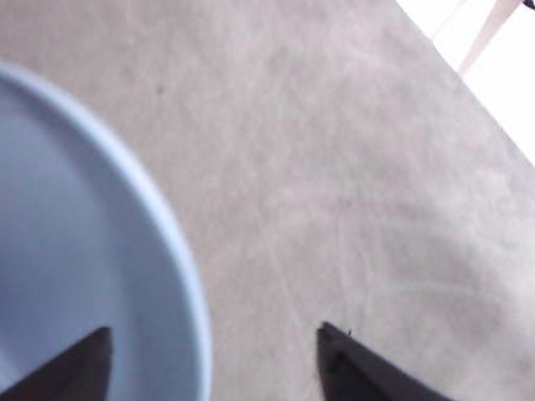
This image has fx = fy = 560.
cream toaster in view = nope
